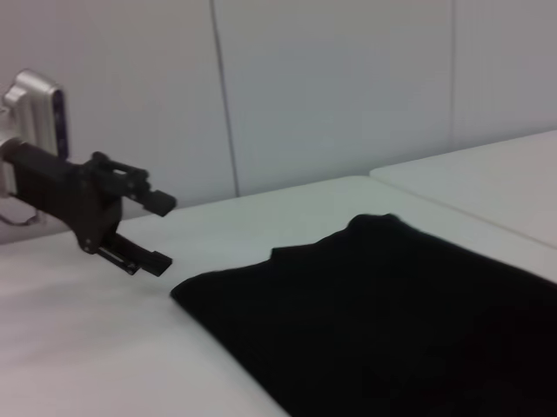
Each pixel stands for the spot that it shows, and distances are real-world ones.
What's the length of the vector from the point at (494, 69) to the point at (304, 172)?
Answer: Around 38.0 centimetres.
How far away from the viewer does the point at (494, 69) sit?
Answer: Around 90.3 centimetres.
Can you tell how far the point at (1, 20) is from the camera?
Answer: Around 61.5 centimetres.
Measure the point at (402, 234) to the point at (228, 158), straight line.
Answer: Around 30.9 centimetres.
Estimate the camera's range to the point at (304, 172).
Answer: Around 82.7 centimetres.
the depth at the point at (228, 158)?
Answer: Around 77.2 centimetres.
How long would a straight line from the point at (31, 85) to the point at (1, 20) be?
Answer: Around 18.9 centimetres.
camera to the point at (517, 231) distance pls
Answer: Around 56.2 centimetres.
